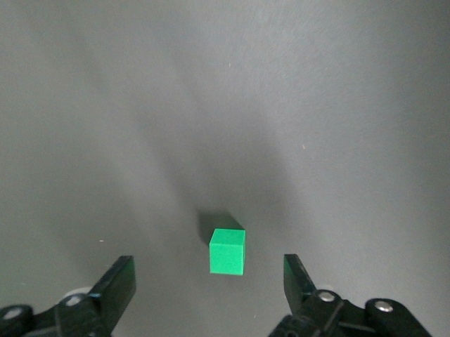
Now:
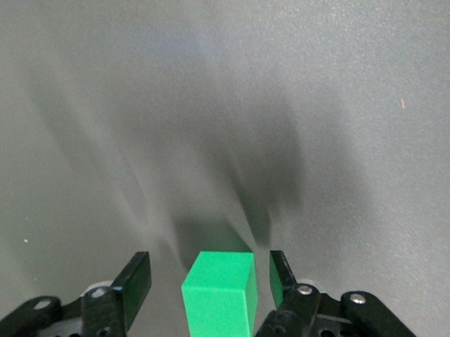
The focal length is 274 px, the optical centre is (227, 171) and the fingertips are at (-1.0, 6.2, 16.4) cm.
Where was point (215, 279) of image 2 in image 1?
[226, 240]
